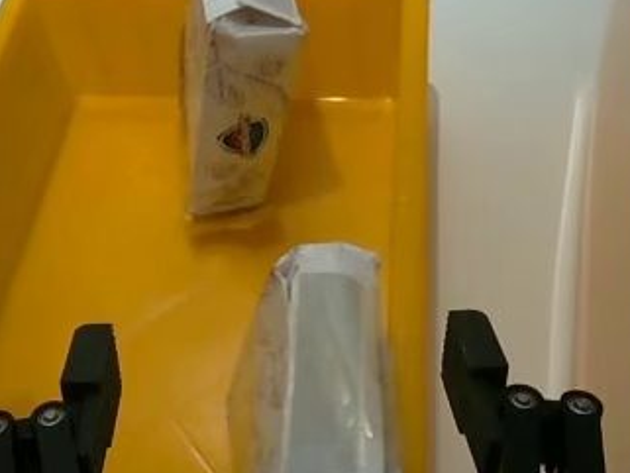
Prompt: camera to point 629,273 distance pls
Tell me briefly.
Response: That's 7.7 in.

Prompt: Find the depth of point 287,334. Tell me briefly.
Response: Around 7.4 in.

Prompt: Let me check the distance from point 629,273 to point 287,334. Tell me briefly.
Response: Around 3.3 in.

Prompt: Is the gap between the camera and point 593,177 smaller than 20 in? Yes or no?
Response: Yes.

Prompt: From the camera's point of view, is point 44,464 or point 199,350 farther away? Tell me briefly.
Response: The more distant is point 199,350.

